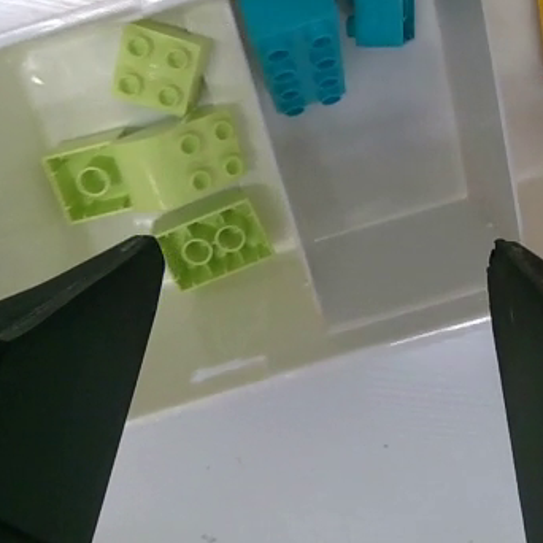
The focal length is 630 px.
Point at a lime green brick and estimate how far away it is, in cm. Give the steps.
Location: (161, 59)
Edges: (119, 55), (201, 78)
Apparent size = √((201 − 119)² + (78 − 55)²) = 85 px
Physical size ≈ 3.3 cm
Depth = focal length × physical size / apparent size = 630 × 3.3 / 85 = 24.5 cm
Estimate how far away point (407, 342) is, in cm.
22.8
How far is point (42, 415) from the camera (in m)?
0.092
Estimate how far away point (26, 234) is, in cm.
23.9
